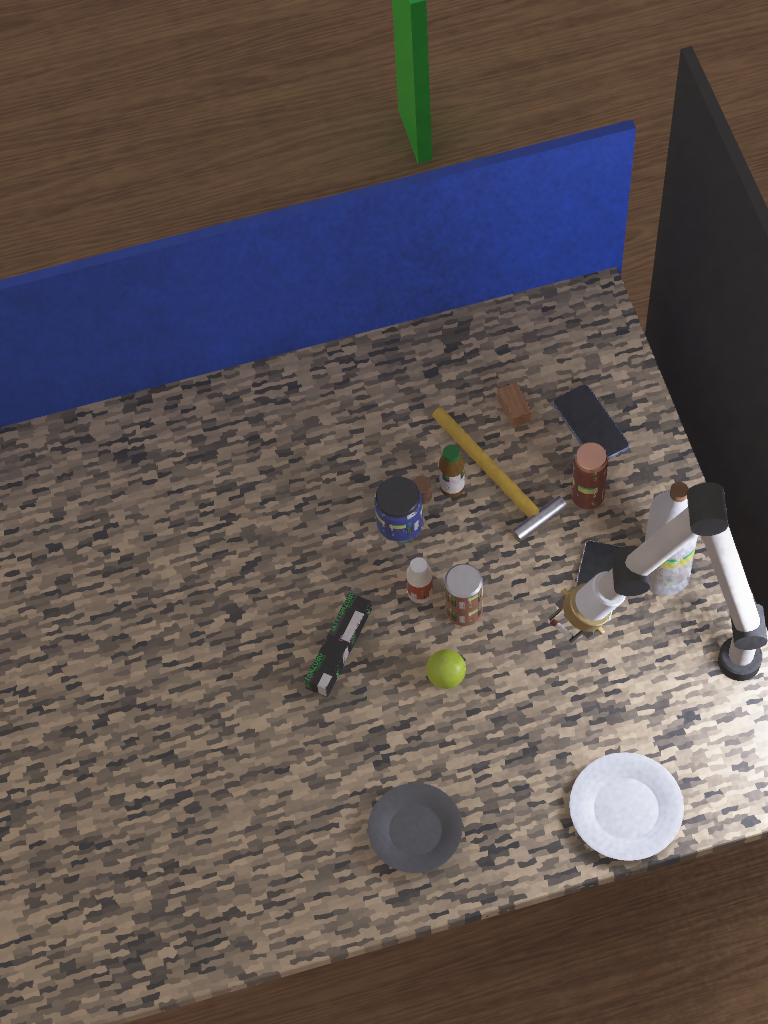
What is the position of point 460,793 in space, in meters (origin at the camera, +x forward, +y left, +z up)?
(3.421, -0.130, -0.478)

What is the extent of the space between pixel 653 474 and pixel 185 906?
115.1 cm

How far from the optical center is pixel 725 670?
3.482m

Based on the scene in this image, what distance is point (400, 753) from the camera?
11.352 feet

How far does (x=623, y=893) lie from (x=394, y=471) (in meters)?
1.149

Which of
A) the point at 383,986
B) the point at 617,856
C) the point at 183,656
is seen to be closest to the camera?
the point at 617,856

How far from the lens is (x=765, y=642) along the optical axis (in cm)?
336.7

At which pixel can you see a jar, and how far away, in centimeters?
(398, 509), 356.5 centimeters

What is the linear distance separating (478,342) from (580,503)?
0.407 meters

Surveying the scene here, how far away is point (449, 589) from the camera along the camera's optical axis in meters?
3.470

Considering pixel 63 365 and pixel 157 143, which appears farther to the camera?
pixel 157 143

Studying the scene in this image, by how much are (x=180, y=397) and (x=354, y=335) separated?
0.354 metres

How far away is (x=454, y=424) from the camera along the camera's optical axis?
3737 millimetres

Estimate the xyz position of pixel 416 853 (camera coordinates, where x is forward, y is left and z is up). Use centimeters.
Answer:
(337.0, -5.4, -57.1)

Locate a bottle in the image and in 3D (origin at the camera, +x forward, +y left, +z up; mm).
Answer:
(419,581), at (3524, -62, -121)

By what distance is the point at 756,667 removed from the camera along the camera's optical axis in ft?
11.385

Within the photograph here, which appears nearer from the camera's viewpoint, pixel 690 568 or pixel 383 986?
pixel 690 568

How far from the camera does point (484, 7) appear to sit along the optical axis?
214.71 inches

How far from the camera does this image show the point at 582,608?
3249 mm
